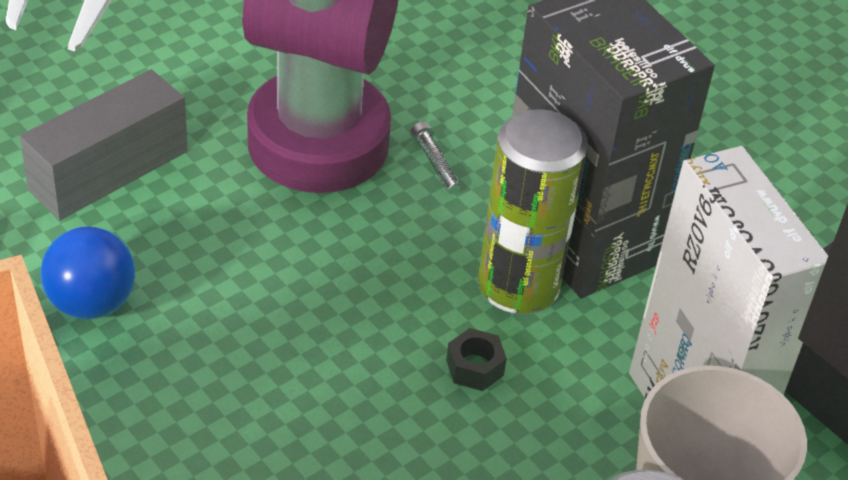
Input: From the camera's viewpoint, is the box located at (728, 277) closer in than the bolt located at (435, 155)? (yes/no)
Output: yes
Input: If I'm looking through this camera, how far away is the ball located at (87, 272)? Answer in a sentence.
Output: The ball located at (87, 272) has a depth from the camera of 0.963m.
Input: Tell me the distance from the viewpoint to the nut located at (481, 348). Answer in a sentence.
Output: In this image, the depth of the nut located at (481, 348) is roughly 0.999m.
Input: Depth to point (18, 408), please. Tell me briefly.
Output: From the lens, point (18, 408) is about 0.804m away.
Input: As seen in the photo, which lies farther from the camera: point (639, 298) or point (767, 287)? Answer in a sentence.
Output: Looking at point (639, 298) and point (767, 287), the one further back is point (639, 298).
Input: is the camera less than 0.4m away from point (551, 426)
(yes/no)
Output: no
Input: Which is more close to camera, point (759, 278) or point (618, 258)? Answer in a sentence.
Output: Between point (759, 278) and point (618, 258), the lens is nearest to point (759, 278).
Input: What is the true 3D distance from the ball located at (87, 272) to the box located at (728, 277)? Answer in a sentence.
Output: In the real scene, the ball located at (87, 272) and the box located at (728, 277) are separated by 0.376m, point to point.
